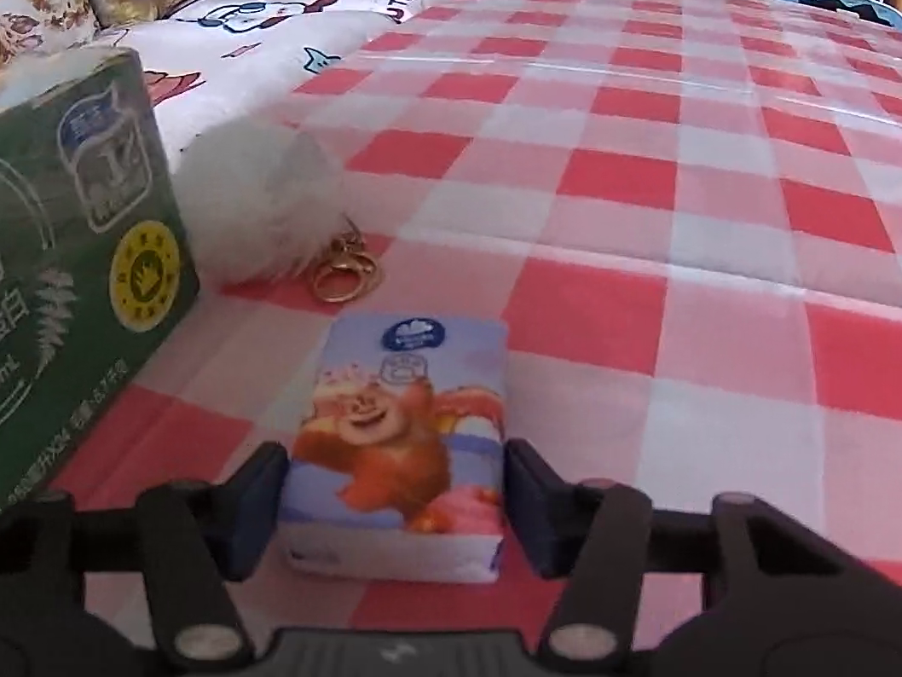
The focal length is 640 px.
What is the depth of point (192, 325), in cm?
21.0
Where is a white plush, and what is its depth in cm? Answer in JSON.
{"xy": [256, 188], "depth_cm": 20.2}
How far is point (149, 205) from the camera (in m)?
0.186
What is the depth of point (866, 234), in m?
0.214
